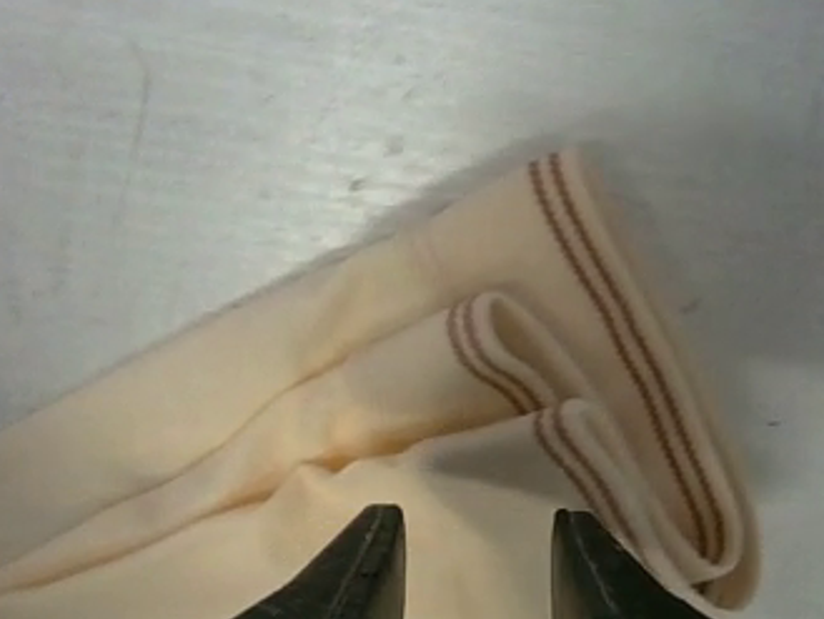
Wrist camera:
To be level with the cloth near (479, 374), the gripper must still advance 2.9 centimetres.
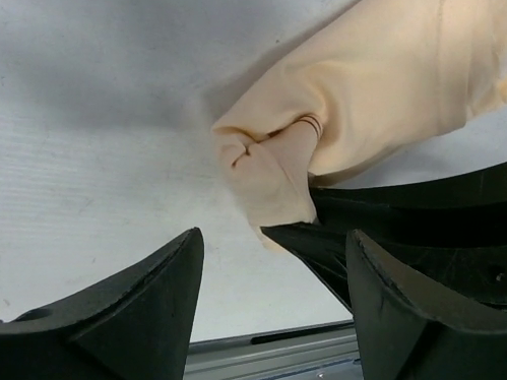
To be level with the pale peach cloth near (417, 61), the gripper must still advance 10.2 centimetres.
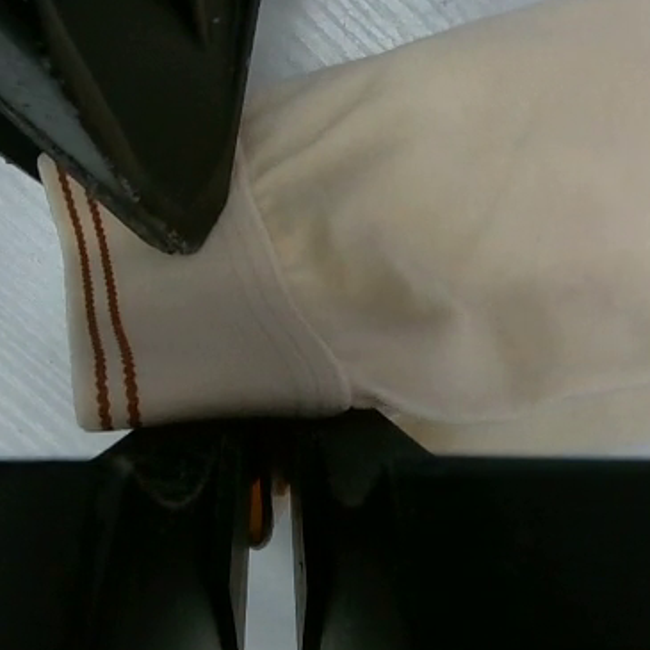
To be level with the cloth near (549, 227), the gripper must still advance 1.3 centimetres.
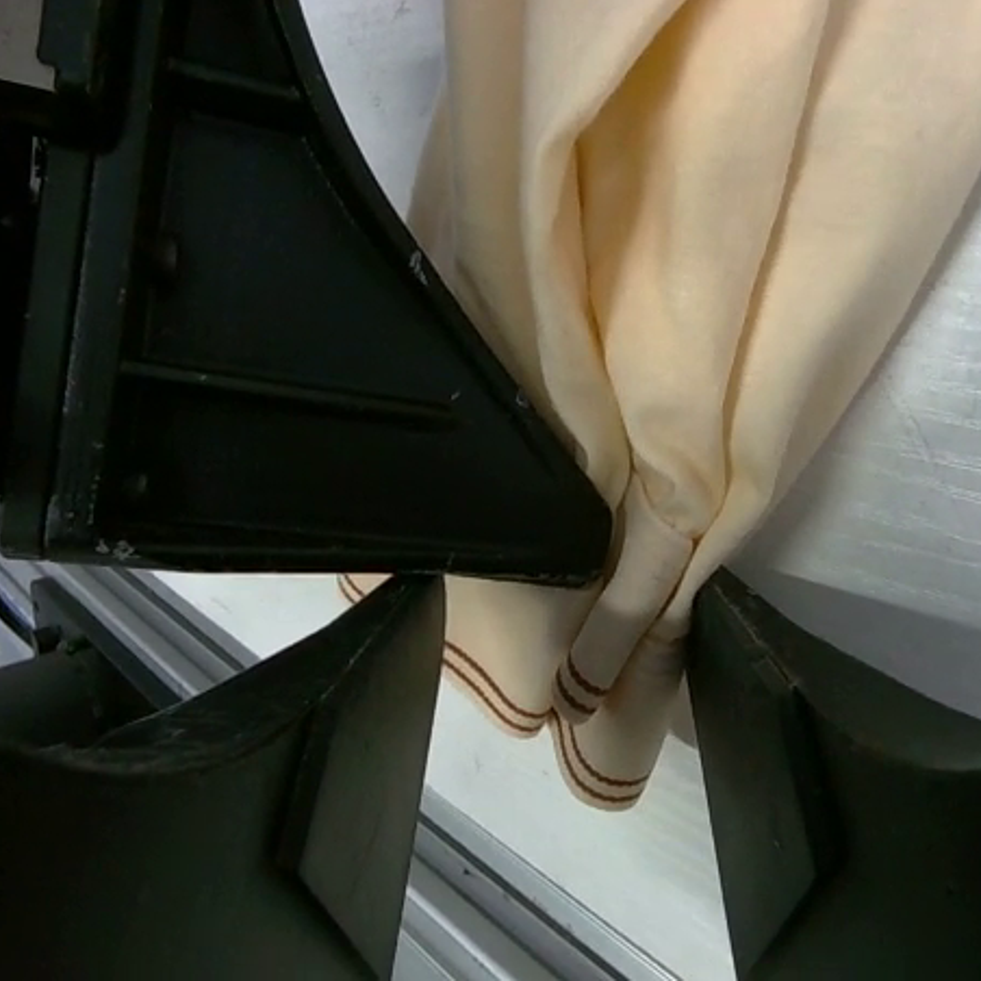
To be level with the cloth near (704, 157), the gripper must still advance 2.0 centimetres.
